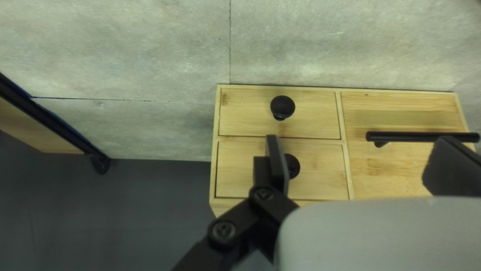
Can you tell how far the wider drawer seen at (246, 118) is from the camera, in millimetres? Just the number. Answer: 345
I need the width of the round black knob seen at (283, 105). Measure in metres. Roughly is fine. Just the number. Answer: 0.03
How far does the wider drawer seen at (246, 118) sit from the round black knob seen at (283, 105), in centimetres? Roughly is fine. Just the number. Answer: 5
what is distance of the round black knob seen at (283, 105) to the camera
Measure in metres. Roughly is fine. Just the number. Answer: 0.33
